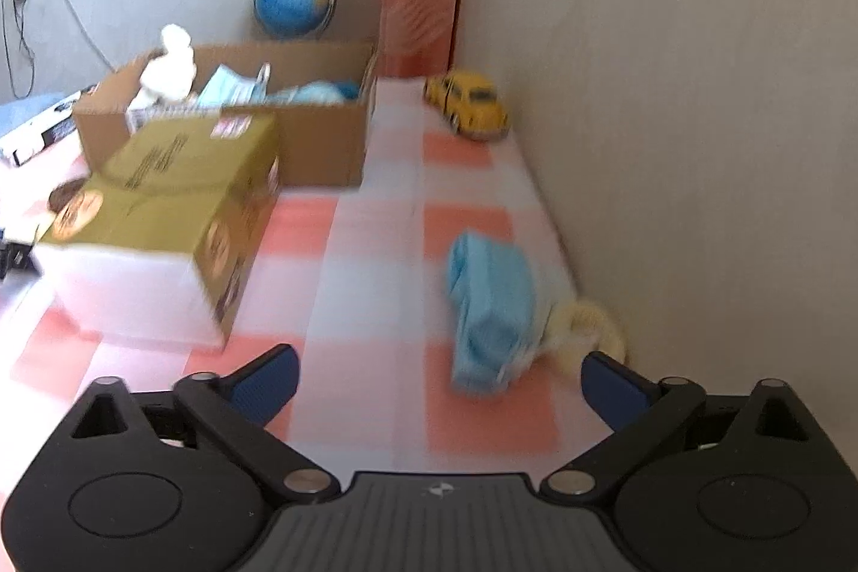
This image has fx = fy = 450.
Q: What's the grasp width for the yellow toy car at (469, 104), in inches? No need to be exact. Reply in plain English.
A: It's about 2 inches across.
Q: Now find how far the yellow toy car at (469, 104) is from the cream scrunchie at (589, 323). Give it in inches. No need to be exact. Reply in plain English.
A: approx 9 inches
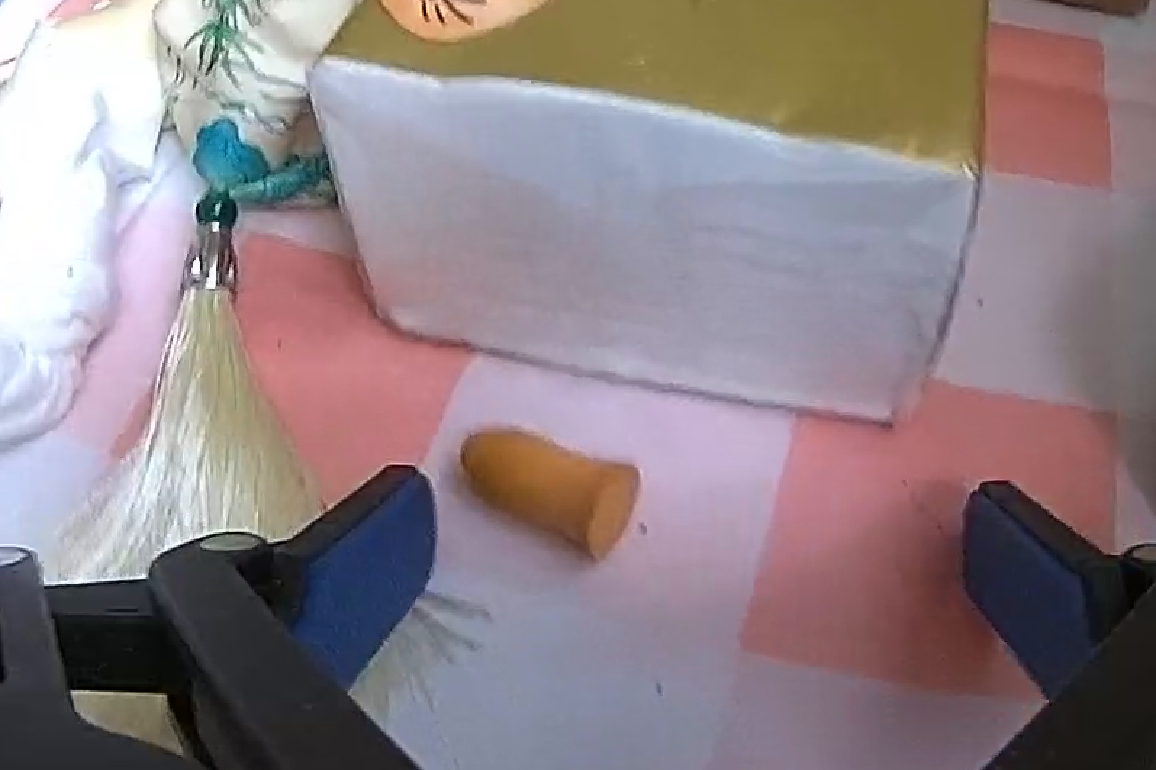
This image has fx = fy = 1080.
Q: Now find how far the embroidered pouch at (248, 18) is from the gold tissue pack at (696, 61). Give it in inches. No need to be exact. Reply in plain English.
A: approx 4 inches
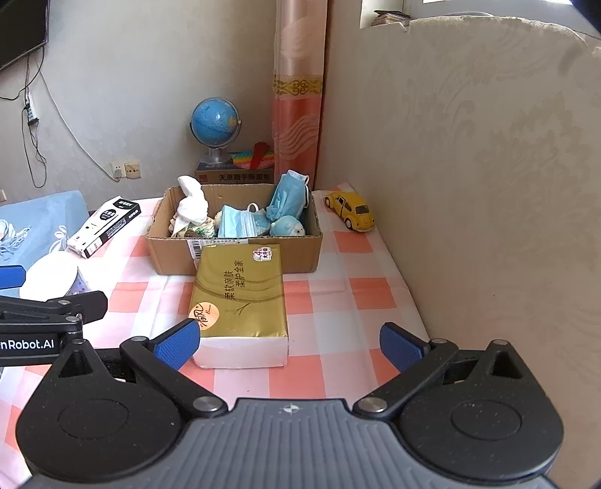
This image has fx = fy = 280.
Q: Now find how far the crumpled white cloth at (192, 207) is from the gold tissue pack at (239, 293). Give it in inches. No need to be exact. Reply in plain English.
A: approx 7 inches
